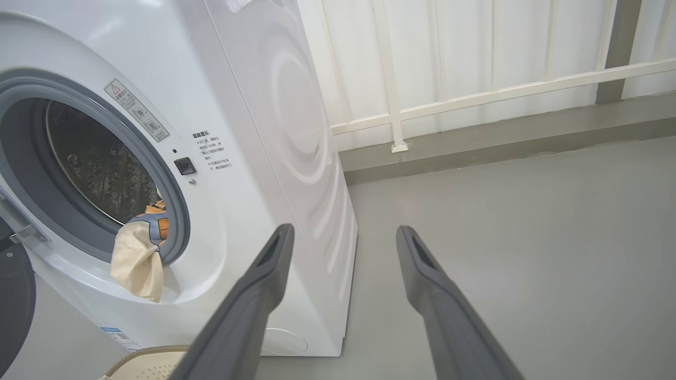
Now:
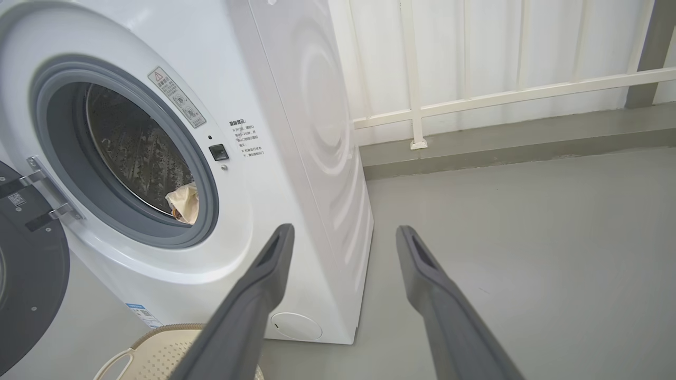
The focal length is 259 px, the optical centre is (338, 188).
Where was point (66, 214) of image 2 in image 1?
[29, 237]
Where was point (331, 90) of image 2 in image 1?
[306, 97]
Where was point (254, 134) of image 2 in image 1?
[220, 146]
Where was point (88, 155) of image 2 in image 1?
[51, 173]
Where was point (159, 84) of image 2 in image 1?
[117, 97]
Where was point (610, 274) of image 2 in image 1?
[590, 268]
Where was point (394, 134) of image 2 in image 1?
[375, 138]
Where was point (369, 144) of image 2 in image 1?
[351, 149]
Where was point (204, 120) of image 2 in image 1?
[167, 133]
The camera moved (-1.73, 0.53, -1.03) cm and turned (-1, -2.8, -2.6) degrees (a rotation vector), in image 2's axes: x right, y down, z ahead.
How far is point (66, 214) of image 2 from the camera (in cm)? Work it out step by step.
In image 1: (29, 237)
Lens distortion: too large to triangulate
Estimated depth ~ 47.9 cm
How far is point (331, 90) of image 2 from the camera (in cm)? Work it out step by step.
In image 1: (306, 97)
Lens distortion: small
Corrected for the turn = (306, 97) rotated by (1, 2.8, 2.6) degrees = (323, 91)
Parallax in x = 323 - 331 = -8 px, too small to triangulate
Estimated depth ~ 52.5 cm
